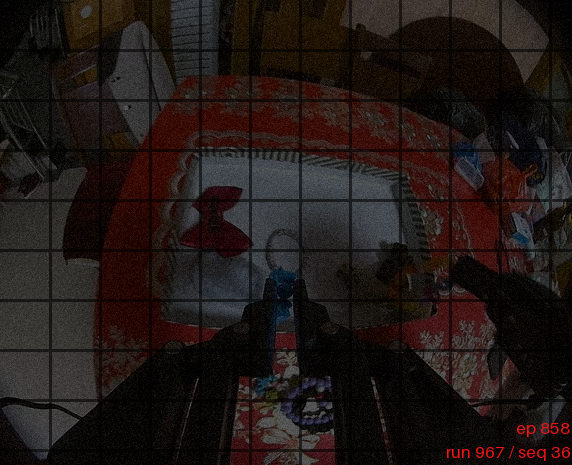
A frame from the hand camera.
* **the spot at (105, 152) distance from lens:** 111.8 centimetres.
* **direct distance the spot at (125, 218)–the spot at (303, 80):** 89.0 centimetres.
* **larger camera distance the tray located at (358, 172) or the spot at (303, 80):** The spot at (303, 80).
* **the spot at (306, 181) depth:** 31.0 centimetres.
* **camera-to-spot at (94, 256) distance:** 48.4 centimetres.
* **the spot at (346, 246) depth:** 27.9 centimetres.
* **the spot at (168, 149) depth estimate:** 30.5 centimetres.
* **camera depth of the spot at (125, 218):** 24.7 centimetres.
